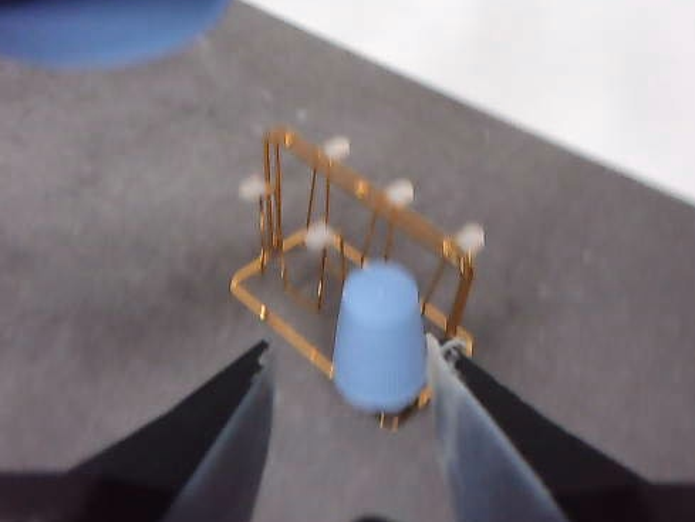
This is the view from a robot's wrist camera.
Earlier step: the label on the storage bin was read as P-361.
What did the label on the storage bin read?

P-361

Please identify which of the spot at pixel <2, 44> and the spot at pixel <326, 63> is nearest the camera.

the spot at pixel <2, 44>

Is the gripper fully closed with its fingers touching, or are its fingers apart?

fingers apart

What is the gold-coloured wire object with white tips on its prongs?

a rack for holding cups

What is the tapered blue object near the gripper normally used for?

holding drinks

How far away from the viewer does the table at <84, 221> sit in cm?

~69 centimeters

